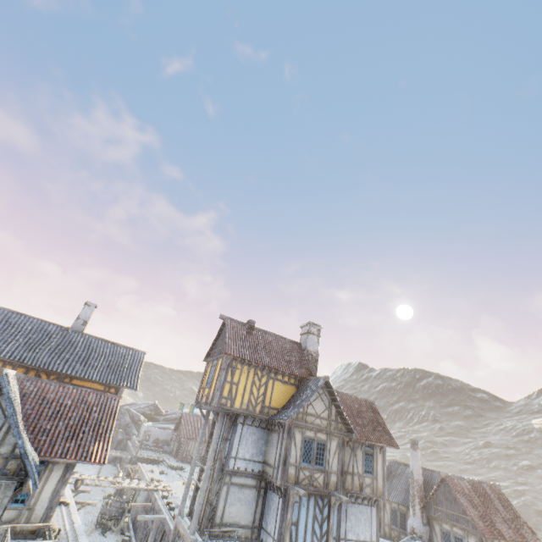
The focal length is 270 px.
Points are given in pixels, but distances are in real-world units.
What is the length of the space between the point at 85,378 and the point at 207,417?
8819mm

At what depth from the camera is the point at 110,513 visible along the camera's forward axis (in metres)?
23.1

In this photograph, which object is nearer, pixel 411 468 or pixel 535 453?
pixel 411 468

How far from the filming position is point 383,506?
25.6 meters

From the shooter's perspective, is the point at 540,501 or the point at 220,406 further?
the point at 540,501

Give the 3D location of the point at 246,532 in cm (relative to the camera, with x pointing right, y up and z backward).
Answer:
(-138, -1441, -1495)

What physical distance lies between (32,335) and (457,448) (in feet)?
320

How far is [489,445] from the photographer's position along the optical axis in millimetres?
70812

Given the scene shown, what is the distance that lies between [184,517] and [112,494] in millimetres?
22336

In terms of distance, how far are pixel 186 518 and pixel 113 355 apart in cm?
1211

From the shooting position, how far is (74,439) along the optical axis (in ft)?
45.1

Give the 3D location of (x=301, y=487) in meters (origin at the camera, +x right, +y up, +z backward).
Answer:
(1.69, -11.85, -14.84)

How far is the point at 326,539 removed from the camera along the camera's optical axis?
14.2m

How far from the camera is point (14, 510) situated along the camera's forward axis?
11.7 meters

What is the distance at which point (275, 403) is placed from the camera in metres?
17.8

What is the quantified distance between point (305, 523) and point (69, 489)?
16.8 meters

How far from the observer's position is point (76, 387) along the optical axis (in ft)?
51.6

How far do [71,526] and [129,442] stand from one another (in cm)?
3697

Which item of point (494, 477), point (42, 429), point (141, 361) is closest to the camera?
point (42, 429)

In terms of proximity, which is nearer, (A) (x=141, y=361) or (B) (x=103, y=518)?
(A) (x=141, y=361)

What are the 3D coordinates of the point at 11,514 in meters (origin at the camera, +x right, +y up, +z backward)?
(-11.16, -10.47, -11.65)

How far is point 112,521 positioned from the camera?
2433 centimetres

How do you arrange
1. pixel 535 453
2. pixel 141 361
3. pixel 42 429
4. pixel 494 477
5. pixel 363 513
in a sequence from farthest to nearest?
pixel 535 453
pixel 494 477
pixel 141 361
pixel 363 513
pixel 42 429
